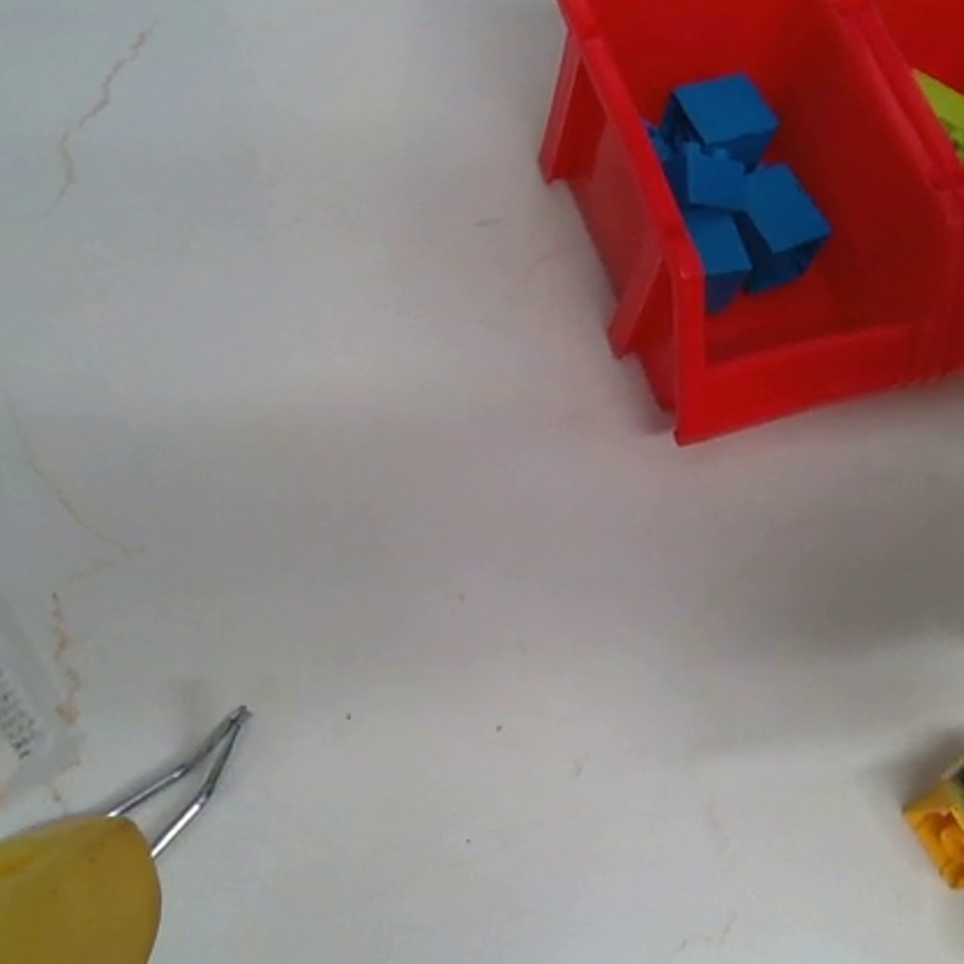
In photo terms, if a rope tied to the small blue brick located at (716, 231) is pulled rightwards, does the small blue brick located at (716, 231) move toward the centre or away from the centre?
away from the centre

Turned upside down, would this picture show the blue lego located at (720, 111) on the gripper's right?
no

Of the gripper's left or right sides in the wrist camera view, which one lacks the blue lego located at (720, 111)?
left

